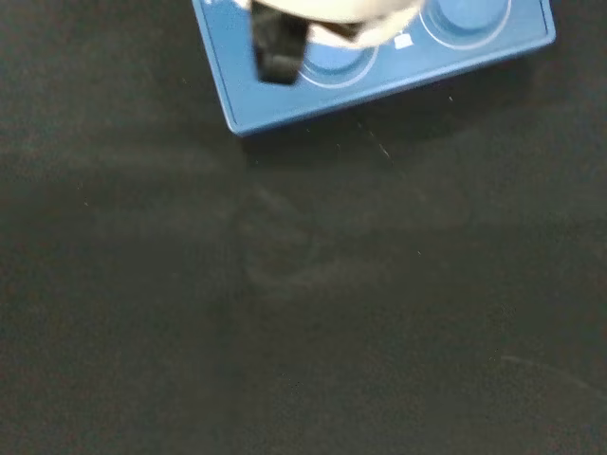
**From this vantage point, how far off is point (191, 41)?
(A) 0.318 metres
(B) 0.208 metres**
(A) 0.318 metres

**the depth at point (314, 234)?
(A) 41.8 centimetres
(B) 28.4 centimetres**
(B) 28.4 centimetres

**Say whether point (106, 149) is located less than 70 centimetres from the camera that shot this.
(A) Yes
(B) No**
(A) Yes

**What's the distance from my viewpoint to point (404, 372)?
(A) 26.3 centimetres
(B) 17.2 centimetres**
(A) 26.3 centimetres

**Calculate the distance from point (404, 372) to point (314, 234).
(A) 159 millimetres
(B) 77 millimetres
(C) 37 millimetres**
(B) 77 millimetres

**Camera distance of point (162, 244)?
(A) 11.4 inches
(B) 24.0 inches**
(A) 11.4 inches

